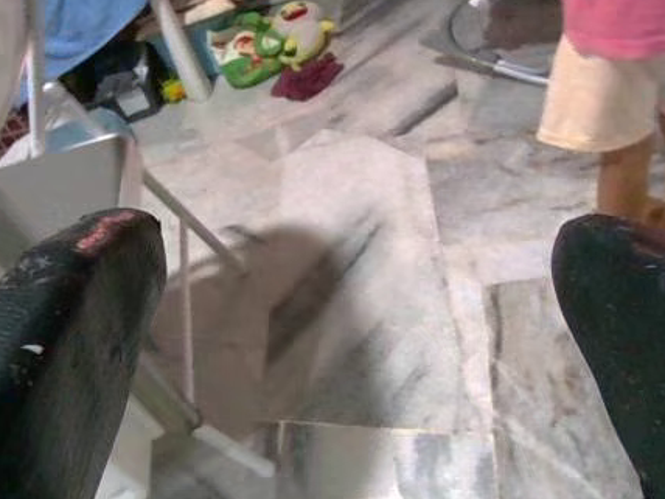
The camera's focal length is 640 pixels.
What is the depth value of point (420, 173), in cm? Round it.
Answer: About 131 cm from the camera.
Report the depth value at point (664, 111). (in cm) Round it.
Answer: 84 cm from the camera.
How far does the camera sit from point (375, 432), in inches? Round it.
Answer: The depth is 38 in.
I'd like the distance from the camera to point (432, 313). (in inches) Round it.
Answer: The camera is 43 in from point (432, 313).
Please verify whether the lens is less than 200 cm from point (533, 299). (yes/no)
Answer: Yes
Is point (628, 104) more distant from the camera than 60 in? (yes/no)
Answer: No
